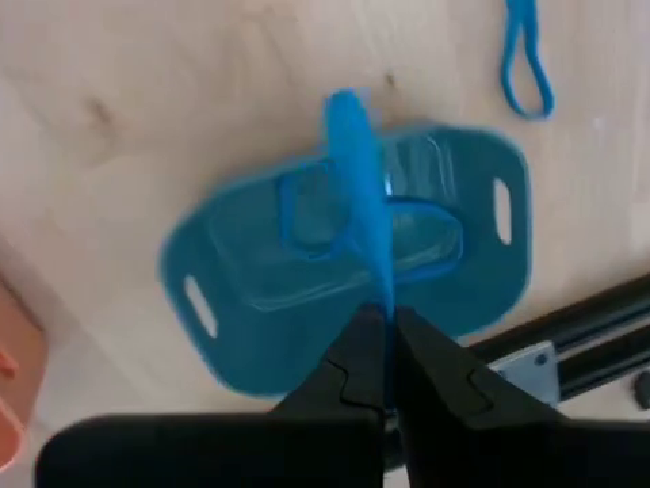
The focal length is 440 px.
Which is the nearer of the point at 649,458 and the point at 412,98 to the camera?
the point at 649,458

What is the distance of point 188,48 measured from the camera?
0.620 ft

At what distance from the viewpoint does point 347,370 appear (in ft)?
0.229

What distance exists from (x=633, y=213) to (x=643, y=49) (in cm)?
10.2

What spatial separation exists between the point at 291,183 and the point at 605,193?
19.3 cm

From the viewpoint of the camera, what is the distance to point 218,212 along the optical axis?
0.223 m

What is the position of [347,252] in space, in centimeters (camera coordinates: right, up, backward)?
(1.3, -0.5, -24.5)

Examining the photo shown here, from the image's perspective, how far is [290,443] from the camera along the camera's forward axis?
35 mm

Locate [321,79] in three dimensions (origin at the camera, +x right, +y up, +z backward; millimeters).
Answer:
(-1, 76, -203)

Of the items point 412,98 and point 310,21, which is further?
point 412,98

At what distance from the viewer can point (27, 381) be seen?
21.1cm

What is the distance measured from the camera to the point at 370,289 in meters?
0.251

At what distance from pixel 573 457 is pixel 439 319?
0.194 meters

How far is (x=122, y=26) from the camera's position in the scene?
182 millimetres

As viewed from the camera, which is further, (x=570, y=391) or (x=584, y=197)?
(x=570, y=391)

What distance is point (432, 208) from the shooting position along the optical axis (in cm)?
23.4

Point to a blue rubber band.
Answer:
(356,176)

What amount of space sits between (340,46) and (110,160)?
117 mm

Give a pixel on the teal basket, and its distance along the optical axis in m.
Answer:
[459,293], 0.232 m
